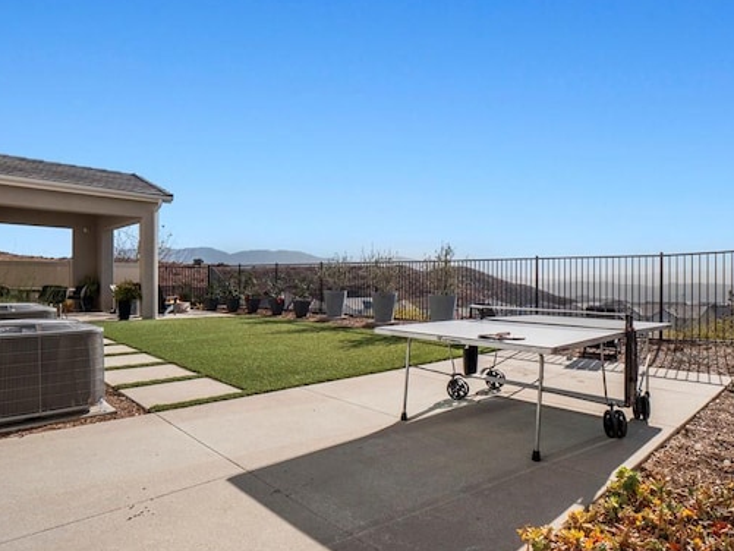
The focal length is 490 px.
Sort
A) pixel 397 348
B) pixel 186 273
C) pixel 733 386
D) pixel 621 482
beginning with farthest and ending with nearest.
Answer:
pixel 186 273 → pixel 397 348 → pixel 733 386 → pixel 621 482

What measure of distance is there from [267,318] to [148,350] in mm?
6448

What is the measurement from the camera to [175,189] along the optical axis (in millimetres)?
16015

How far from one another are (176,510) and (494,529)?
1807mm

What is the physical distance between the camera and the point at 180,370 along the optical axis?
7147 millimetres

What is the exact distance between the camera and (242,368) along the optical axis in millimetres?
7061

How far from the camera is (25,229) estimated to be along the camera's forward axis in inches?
697

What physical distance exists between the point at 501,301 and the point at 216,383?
856cm

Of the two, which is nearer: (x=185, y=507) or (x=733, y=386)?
(x=185, y=507)

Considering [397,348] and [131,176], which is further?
[131,176]

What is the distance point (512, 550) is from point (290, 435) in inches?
91.0

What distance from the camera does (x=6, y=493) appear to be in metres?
3.17

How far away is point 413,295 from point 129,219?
9244 millimetres

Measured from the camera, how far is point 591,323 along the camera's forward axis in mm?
5261

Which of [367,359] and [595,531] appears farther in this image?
[367,359]

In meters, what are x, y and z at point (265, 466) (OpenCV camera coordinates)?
(-0.72, 1.38, 3.49)

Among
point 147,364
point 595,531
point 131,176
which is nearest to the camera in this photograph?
point 595,531

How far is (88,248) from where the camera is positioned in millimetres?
18228

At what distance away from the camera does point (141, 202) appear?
1497 centimetres

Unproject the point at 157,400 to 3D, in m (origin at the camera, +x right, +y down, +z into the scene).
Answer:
(-2.24, 1.37, 5.40)

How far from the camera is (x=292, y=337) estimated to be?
10.5 m

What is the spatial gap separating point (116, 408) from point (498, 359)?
5.51m

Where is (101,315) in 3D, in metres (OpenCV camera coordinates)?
(-8.47, 1.34, 16.36)
